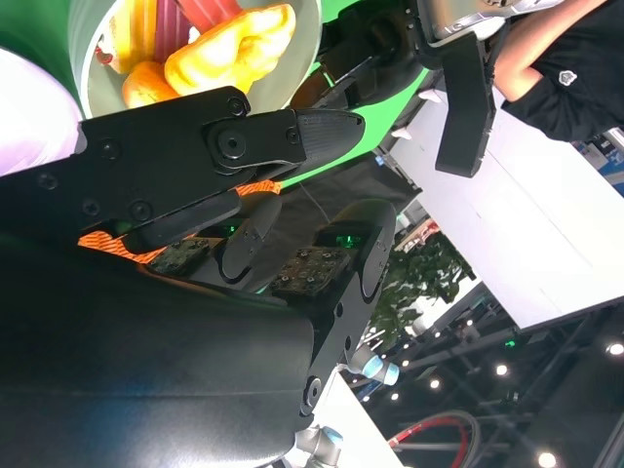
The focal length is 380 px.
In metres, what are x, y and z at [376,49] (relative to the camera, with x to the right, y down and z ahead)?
(0.051, -0.159, 0.326)

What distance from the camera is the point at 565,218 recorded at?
2068 mm

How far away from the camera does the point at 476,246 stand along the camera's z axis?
259.1cm

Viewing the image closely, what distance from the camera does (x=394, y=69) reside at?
0.342 m

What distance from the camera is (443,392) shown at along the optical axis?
5.560 m

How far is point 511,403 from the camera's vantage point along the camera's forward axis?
426.4 centimetres

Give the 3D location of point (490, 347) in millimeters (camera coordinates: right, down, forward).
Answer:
(2555, 1694, 5567)

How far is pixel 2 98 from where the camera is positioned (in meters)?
0.296

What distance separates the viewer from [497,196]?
2314mm

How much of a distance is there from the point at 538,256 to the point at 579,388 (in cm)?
244.5

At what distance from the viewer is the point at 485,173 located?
91.04 inches

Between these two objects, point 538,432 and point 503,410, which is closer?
point 538,432

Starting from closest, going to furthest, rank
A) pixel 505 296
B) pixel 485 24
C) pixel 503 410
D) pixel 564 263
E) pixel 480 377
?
1. pixel 485 24
2. pixel 564 263
3. pixel 505 296
4. pixel 503 410
5. pixel 480 377

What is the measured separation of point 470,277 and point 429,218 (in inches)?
82.32

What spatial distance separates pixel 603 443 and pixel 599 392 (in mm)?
679

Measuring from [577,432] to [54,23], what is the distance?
4.341m

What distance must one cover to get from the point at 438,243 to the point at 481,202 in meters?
2.145

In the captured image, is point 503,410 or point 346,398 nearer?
point 346,398

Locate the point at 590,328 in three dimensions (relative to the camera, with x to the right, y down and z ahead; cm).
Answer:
(331.9, 115.9, 457.0)

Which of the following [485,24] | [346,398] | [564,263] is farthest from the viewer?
[564,263]

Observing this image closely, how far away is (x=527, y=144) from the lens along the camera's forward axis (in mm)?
2055

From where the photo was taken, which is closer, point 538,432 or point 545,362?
point 538,432

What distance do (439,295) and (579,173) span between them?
2679 mm
